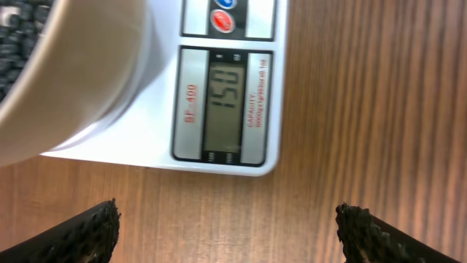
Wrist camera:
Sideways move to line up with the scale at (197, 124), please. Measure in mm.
Roughly 21 mm left.

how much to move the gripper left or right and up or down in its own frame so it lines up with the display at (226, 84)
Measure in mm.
Go 4 mm left and 36 mm up.

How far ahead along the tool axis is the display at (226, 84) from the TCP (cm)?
Roughly 6.6 cm ahead of the tips.

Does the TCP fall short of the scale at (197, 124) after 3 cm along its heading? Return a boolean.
true

